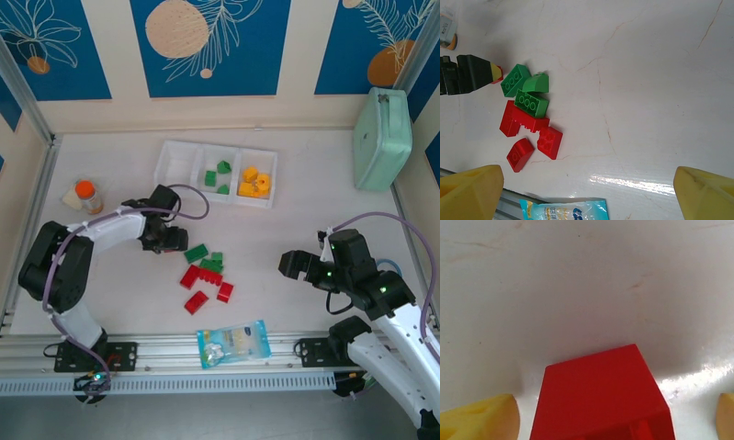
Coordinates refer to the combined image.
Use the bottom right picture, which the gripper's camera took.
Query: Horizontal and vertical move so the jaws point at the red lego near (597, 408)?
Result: 5 mm to the left, 17 mm up
